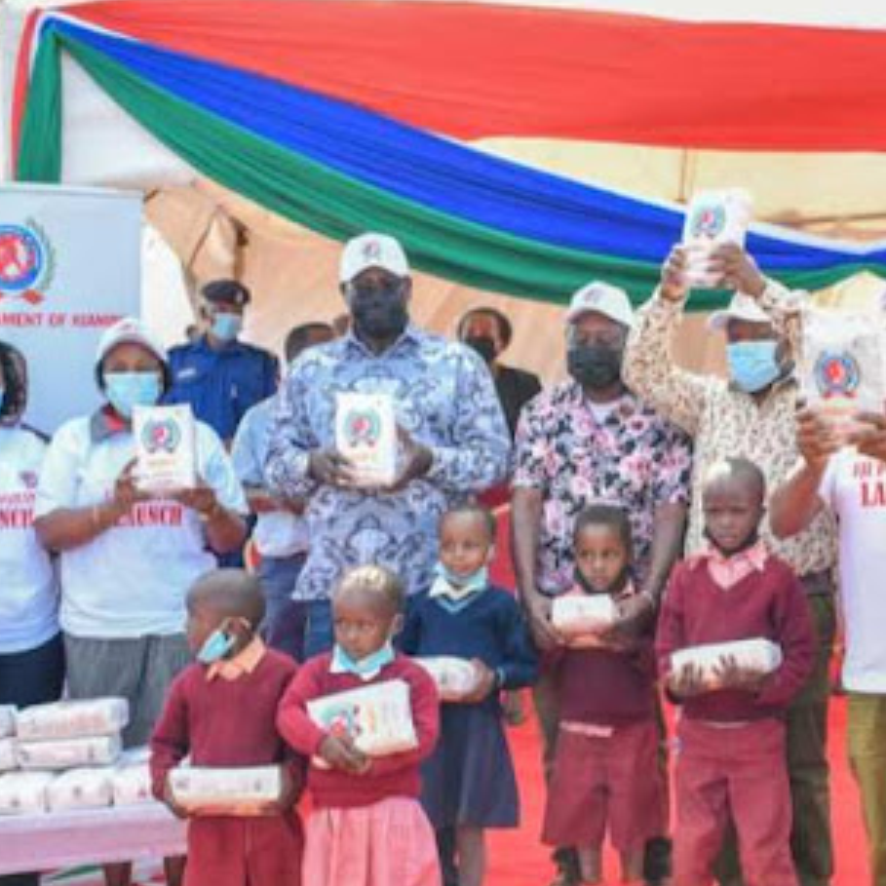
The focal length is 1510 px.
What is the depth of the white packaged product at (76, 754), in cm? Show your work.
Opposite edges: (20, 757), (120, 751)
Physical size ≈ 30.7 cm
Size in the image = √((120 - 20)² + (757 - 751)²) = 100 px
Depth = focal length × physical size / size in the image = 1510 × 30.7 / 100 = 463.6 cm
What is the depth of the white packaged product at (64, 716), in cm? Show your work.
Opposite edges: (15, 723), (128, 715)
Physical size ≈ 34.8 cm
Size in the image = √((128 - 15)² + (723 - 715)²) = 113 px
Depth = focal length × physical size / size in the image = 1510 × 34.8 / 113 = 465.0 cm
